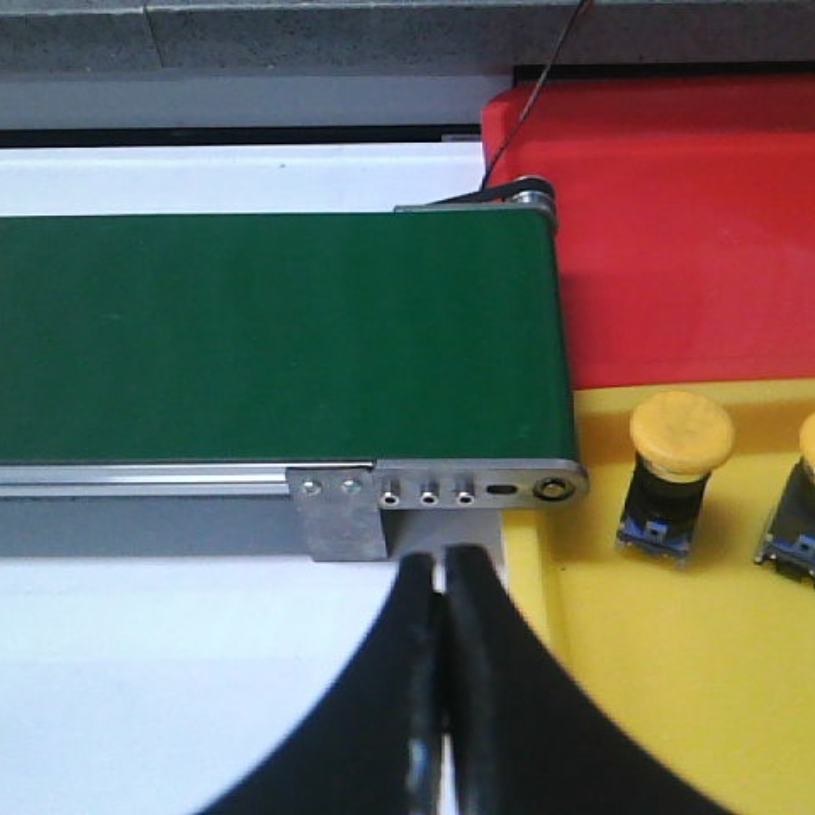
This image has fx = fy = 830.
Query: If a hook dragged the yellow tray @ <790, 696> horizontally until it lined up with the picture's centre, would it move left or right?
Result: Left
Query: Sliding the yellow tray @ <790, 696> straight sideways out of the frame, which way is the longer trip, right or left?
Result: Left
